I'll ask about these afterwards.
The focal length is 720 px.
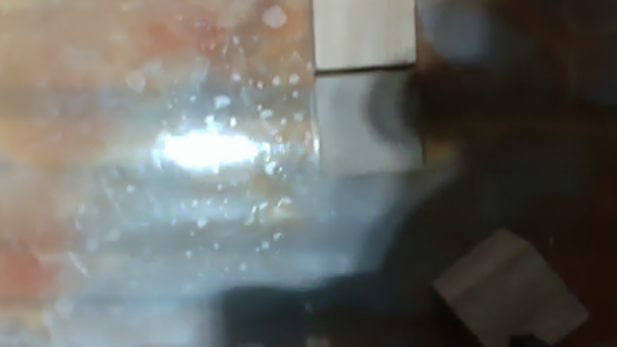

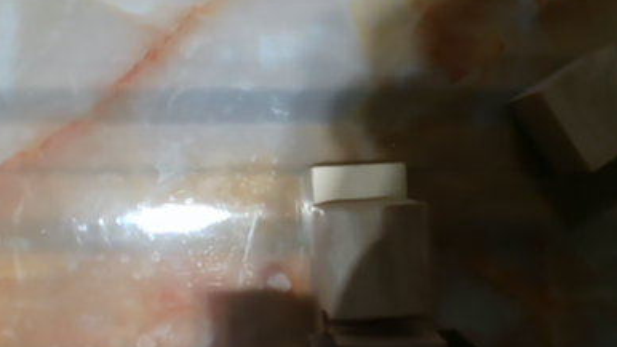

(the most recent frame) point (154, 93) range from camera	0.249 m
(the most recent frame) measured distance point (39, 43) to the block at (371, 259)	0.139 m
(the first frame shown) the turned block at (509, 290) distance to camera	0.216 m
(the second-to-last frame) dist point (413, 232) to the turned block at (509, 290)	0.039 m
